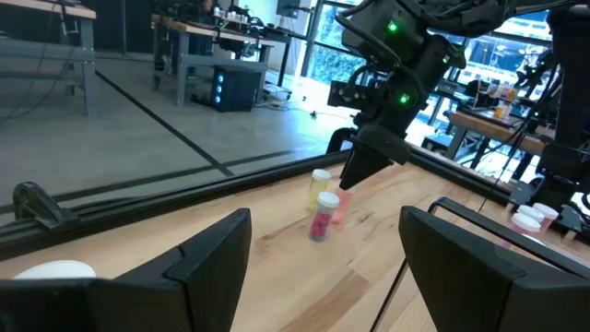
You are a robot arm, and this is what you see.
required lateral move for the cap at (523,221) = Right
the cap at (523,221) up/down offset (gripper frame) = Down by 13.1 centimetres
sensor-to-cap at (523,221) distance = 36.4 centimetres
